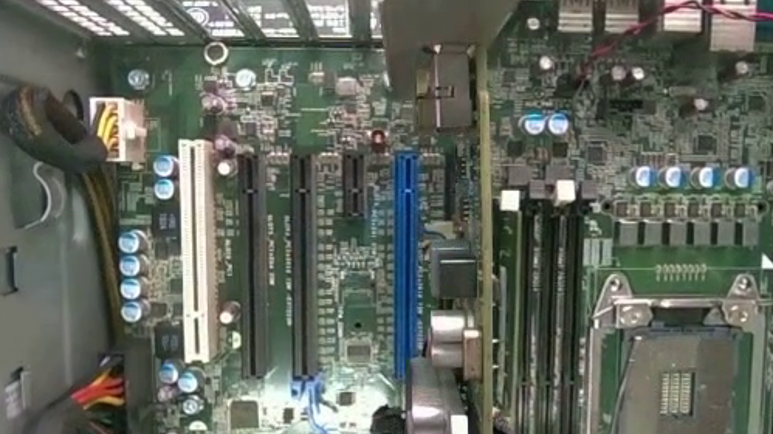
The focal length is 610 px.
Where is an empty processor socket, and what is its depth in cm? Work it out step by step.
Pixel: (679, 385)
Opposite edges: (625, 393), (734, 400)
Size in pixels = √((734 - 625)² + (400 - 393)²) = 109 px
Physical size ≈ 4.7 cm
Depth = focal length × physical size / size in pixels = 610 × 4.7 / 109 = 26.3 cm
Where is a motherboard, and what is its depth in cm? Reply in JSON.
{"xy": [330, 174], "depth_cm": 24.4}
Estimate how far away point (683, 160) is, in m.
0.250
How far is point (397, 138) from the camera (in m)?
0.244
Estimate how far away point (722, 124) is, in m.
0.249
